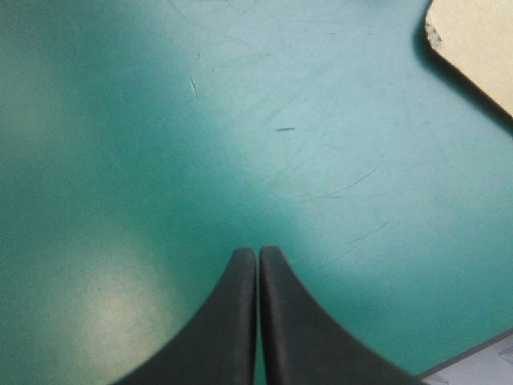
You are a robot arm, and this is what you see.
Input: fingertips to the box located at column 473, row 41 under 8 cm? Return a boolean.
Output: False
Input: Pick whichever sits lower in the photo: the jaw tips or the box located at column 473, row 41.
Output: The jaw tips
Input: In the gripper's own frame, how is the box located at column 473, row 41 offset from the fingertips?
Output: Right by 10.5 cm, then up by 6.3 cm, then forward by 10.0 cm
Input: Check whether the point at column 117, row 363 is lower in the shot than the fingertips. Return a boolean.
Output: True
